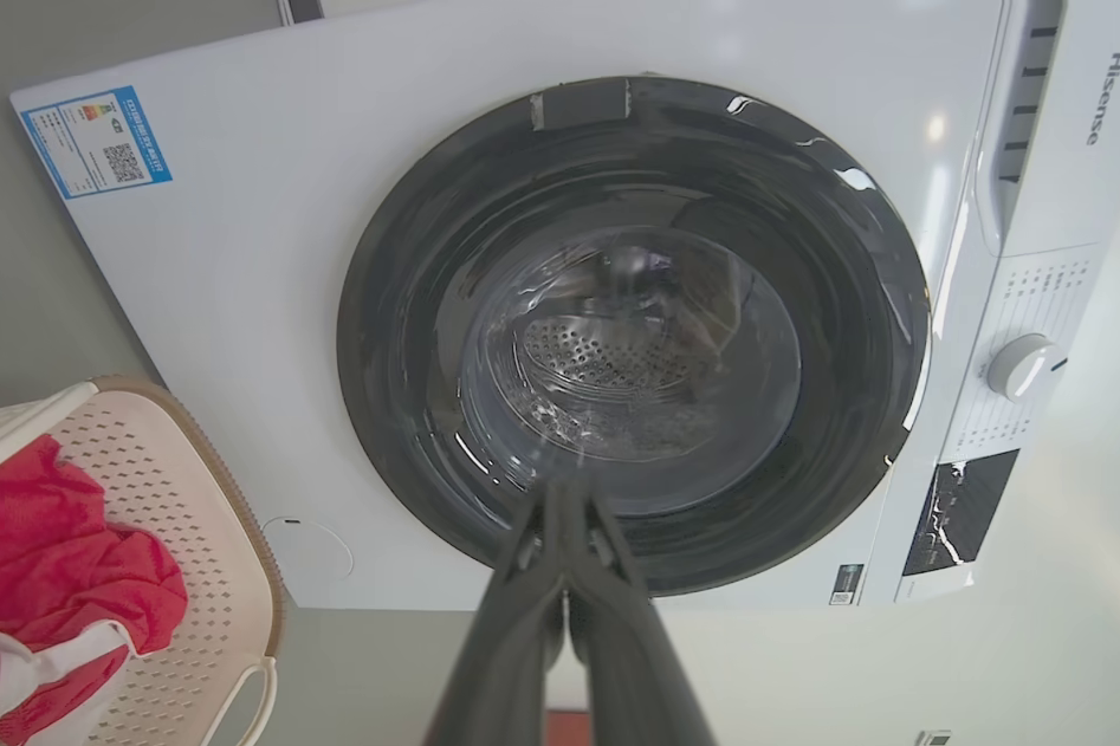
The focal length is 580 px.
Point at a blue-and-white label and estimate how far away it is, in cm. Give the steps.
Location: (91, 131)
Endpoints: (84, 97), (107, 190)
Size in pixels = √((107 - 84)² + (190 - 97)²) = 96 px
Physical size ≈ 6.8 cm
Distance = focal length · physical size / size in pixels = 580 · 6.8 / 96 = 41.1 cm
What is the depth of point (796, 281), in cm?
42.5
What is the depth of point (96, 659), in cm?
40.0
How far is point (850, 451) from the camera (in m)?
0.495
